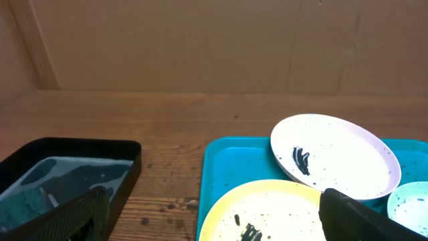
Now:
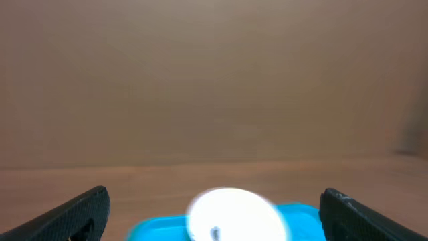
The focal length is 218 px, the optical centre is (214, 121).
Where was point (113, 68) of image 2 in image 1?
out of view
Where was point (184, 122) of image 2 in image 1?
[258, 41]
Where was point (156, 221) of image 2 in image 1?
[231, 140]
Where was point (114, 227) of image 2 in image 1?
[188, 142]
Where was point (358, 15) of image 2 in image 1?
out of view
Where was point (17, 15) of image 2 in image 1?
out of view
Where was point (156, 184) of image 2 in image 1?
[227, 109]
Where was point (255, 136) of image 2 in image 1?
[346, 60]
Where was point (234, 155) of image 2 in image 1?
[316, 84]
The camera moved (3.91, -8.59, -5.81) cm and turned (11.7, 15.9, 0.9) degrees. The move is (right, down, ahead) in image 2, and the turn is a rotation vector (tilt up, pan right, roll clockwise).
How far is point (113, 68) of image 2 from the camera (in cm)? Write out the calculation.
In image 1: out of view, so can't triangulate
Depth ~ 54.7 cm
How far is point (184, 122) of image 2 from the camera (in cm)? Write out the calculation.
In image 1: (258, 41)
Lens distortion: small
Corrected for the turn = (258, 41) rotated by (-11.7, -15.9, -0.9) degrees = (195, 90)
Shift in y = 90 - 122 = -32 px
Pixels from centre = 90 - 121 = -31 px
Depth = (focal length * move down - pixels from centre * move ahead) / shift = (218 * (-8.59) - (-31) * (-5.81)) / (-32) = (-1872.62 - 180.11) / (-32) = -2052.73 / (-32) = 64.1 cm
